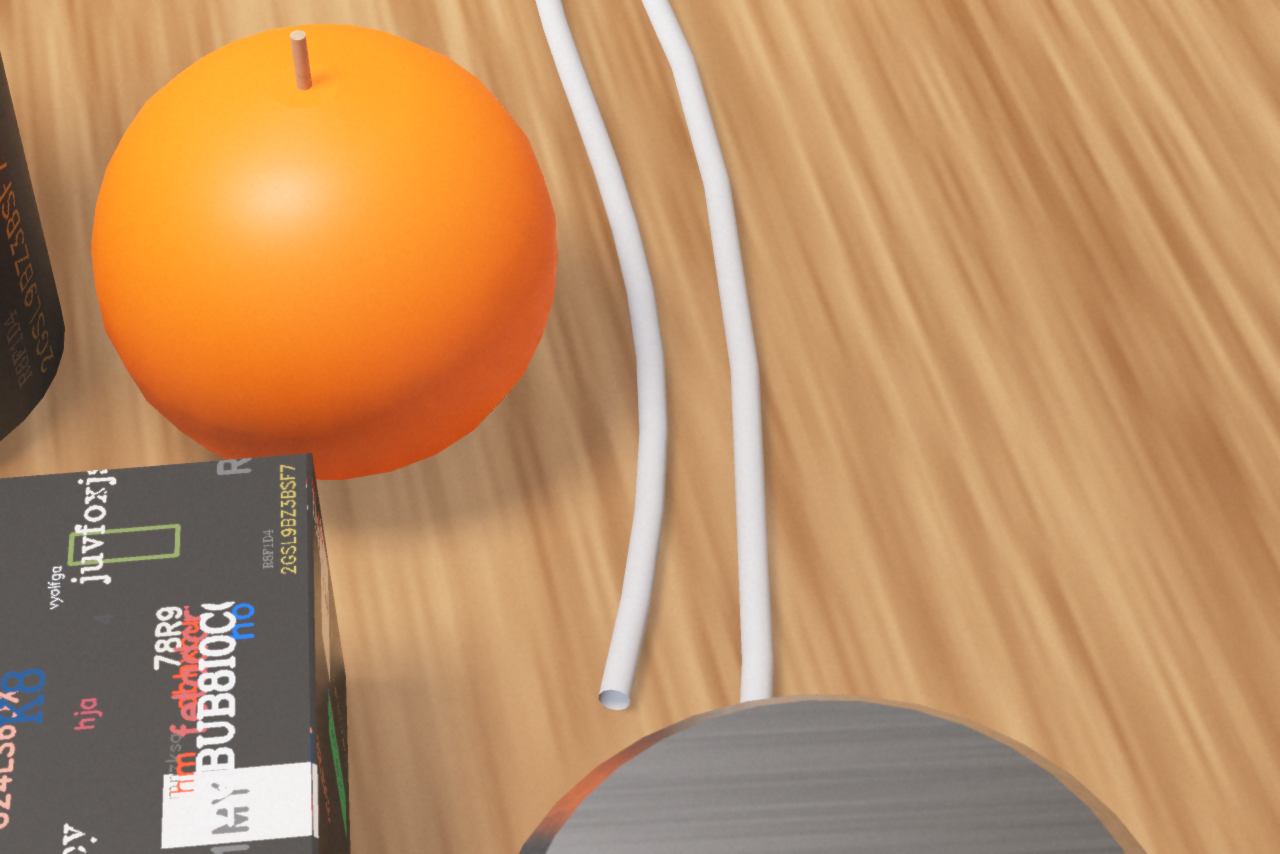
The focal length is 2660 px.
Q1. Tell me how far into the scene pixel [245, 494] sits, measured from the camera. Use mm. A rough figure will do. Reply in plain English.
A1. 391 millimeters, roughly.

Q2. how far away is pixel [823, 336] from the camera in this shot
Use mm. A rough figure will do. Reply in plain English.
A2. That's 492 millimeters.

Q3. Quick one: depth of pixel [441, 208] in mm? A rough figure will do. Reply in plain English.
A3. Looks like 424 millimeters.

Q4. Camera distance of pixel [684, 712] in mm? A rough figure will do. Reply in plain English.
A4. Somewhere near 431 millimeters.

